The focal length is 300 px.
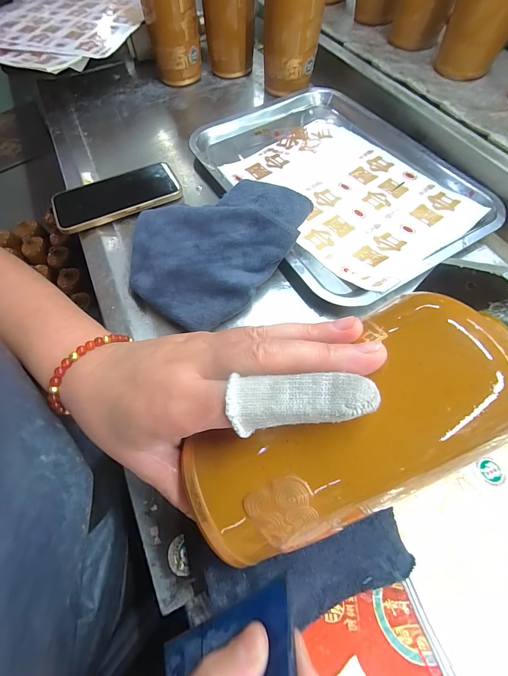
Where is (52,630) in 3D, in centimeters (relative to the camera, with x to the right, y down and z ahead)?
(-9.7, 13.8, 14.8)

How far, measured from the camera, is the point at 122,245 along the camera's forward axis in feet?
1.14

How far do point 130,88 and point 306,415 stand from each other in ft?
2.21

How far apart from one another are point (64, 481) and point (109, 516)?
92mm

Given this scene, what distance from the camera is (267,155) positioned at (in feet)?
1.35

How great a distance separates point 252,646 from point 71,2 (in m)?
0.89

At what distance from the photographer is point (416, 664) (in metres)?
0.20

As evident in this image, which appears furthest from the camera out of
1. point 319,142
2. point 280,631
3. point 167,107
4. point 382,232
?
point 167,107

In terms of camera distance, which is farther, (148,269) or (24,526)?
(148,269)

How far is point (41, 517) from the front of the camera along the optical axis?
0.15 m

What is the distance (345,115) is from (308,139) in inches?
3.19

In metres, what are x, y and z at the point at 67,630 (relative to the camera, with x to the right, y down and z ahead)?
(-0.096, 0.148, 0.159)

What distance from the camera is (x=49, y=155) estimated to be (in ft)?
4.93

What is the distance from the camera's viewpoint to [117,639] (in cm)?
26.2

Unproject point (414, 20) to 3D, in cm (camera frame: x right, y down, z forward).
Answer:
(26.9, -53.7, 47.3)

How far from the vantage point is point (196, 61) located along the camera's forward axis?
1.582 ft

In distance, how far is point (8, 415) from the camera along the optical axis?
0.15 metres

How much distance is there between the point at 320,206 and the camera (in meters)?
0.37

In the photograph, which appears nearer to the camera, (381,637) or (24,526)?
(24,526)

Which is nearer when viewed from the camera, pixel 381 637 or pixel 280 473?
pixel 280 473

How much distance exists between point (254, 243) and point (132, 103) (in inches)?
16.98

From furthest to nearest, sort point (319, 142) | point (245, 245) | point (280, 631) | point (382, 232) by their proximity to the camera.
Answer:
point (319, 142)
point (382, 232)
point (245, 245)
point (280, 631)
